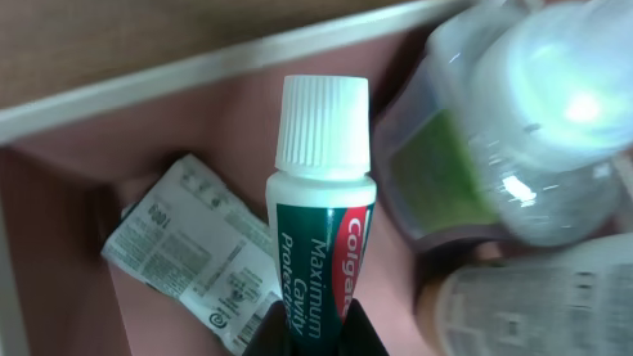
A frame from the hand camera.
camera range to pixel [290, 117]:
7.7cm.
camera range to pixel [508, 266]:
14.4cm.
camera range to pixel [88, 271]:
17.1cm.
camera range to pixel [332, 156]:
7.3cm.
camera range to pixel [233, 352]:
16.5cm.
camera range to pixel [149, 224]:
17.0cm.
